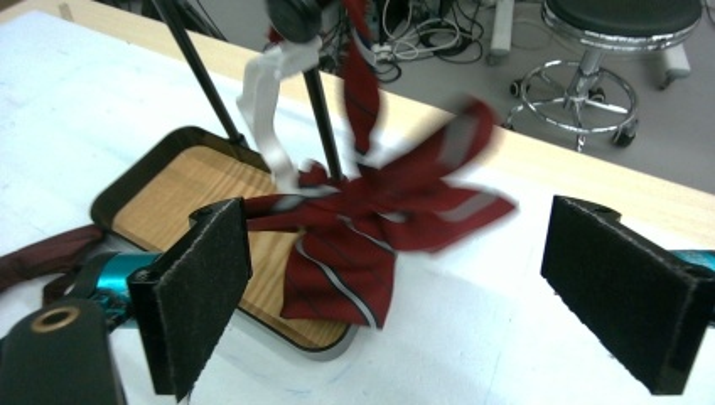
far object the stand seen at 324,125 vs the spot at 56,340: The stand seen at 324,125.
foreground pick, the spot at 574,333 vs the spot at 483,169: The spot at 574,333.
viewer distance to the spot at 540,193: 267 millimetres.
distance from camera to the spot at 51,22: 461 millimetres.
